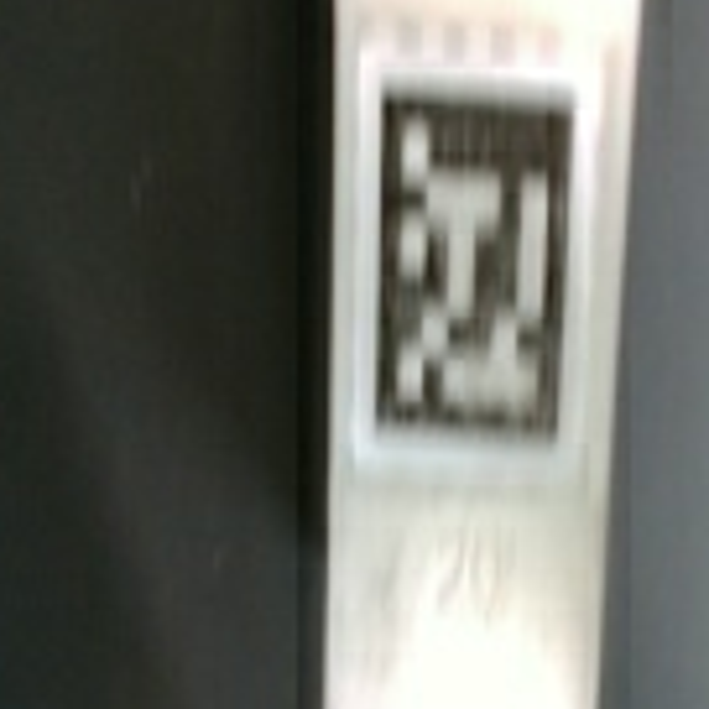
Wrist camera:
1. Camera-to-pixel (409, 59) range? (in centimetres)
Approx. 8.2 cm.
2. depth of pixel (544, 523)
(in centimetres)
Approx. 8.7 cm.
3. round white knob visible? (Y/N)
N.
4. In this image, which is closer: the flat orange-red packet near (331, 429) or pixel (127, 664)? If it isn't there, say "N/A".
N/A
5. Give a pixel on the tagged leg, and its distance along the optical axis in centimetres. If it isn't there, say "N/A".
(492, 289), 8.4 cm
